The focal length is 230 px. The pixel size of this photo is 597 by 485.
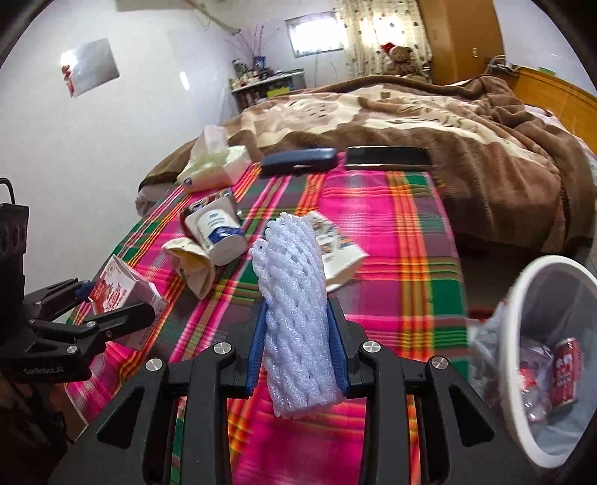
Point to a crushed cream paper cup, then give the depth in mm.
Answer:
[194, 265], 236 mm

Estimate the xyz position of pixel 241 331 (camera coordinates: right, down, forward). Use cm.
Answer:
(-2.1, 3.4, 8.9)

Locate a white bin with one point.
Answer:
(552, 358)

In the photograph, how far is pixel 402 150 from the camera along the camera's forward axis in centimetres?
35.3

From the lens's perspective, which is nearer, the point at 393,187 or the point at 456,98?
the point at 393,187

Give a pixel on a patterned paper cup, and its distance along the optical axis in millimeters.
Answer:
[336,250], 216 millimeters

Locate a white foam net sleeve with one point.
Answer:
(295, 310)

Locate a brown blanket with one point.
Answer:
(448, 123)

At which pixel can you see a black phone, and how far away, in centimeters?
(388, 157), 34.6 centimeters

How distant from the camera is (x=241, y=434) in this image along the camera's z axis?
5.00 inches

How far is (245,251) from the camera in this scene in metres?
0.273

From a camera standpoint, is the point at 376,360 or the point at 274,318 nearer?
the point at 376,360

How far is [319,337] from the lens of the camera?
9.3cm

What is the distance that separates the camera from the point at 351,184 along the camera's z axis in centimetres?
32.2

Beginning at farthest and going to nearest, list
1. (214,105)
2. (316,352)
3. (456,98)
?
(214,105) > (456,98) > (316,352)

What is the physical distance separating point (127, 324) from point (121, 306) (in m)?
0.016

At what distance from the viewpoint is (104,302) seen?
13.2 centimetres

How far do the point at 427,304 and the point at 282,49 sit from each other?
2.842 m

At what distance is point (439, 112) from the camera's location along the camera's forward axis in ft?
1.947

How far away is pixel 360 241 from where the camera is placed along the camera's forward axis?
0.793 feet

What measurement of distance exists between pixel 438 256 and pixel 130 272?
0.901ft

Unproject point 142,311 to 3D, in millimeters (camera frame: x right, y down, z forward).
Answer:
(-100, 42, 126)

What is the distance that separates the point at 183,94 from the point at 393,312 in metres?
2.081
